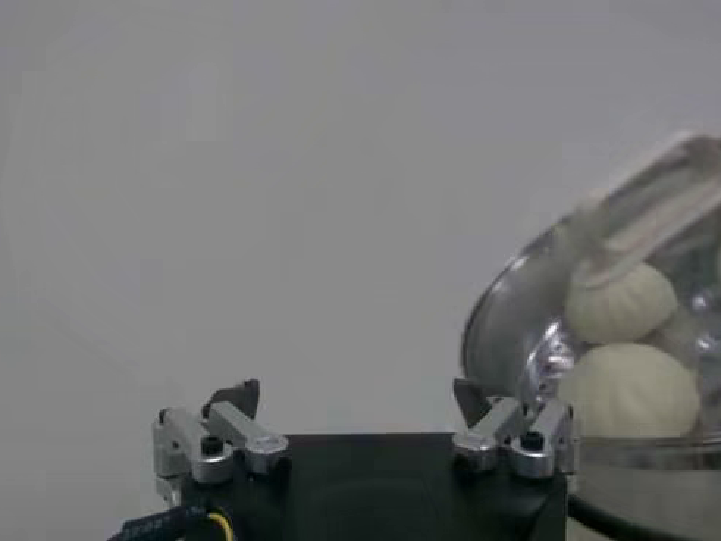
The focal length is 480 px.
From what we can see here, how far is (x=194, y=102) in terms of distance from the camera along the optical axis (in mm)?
511

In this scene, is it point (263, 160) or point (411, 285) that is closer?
point (263, 160)

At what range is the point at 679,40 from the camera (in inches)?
23.73

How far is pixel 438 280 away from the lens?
0.60 metres

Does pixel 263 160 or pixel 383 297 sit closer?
pixel 263 160

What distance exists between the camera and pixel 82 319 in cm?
52.9

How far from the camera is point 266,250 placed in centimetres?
55.4

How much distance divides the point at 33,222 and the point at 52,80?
0.497ft

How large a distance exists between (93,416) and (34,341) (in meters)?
0.11

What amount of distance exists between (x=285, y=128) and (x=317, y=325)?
0.23m

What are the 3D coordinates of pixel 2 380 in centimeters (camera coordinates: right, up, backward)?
(-41.0, -12.5, -52.2)

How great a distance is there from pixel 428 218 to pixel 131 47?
1.228 ft

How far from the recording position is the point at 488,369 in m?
0.35

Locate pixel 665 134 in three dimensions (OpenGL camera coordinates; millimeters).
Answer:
(379, 169, -621)

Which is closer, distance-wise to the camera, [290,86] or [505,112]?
[290,86]

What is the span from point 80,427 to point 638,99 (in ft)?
2.56

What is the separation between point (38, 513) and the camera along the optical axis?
21.84 inches

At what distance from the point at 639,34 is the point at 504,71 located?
0.17 meters

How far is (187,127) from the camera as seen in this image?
20.21 inches

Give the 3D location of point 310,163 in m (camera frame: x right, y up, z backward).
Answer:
(-0.058, 0.120, -0.546)

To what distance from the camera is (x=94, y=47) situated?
484 mm
